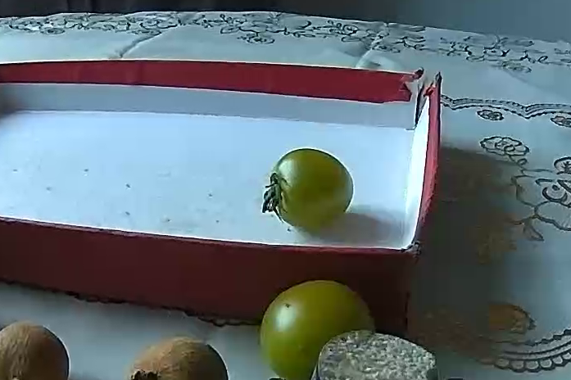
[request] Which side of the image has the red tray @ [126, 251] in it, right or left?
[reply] left
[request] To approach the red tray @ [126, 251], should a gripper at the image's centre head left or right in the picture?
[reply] left
